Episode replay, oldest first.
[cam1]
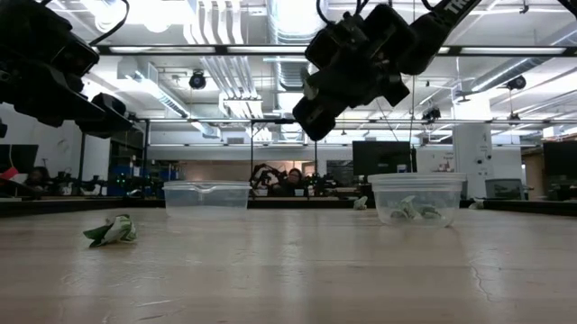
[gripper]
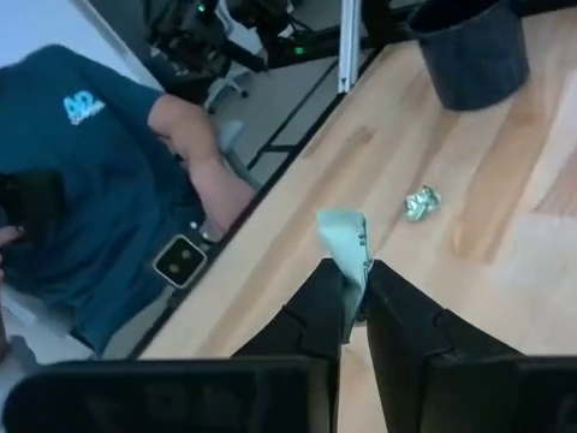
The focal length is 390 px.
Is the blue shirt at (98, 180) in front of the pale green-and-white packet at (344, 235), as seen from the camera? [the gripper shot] Nope
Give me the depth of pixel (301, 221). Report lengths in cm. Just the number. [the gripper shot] 39.5
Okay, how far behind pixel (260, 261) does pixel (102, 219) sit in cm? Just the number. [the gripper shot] 40.5
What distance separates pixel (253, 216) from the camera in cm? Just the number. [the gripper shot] 45.2
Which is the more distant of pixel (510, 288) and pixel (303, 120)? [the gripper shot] pixel (303, 120)
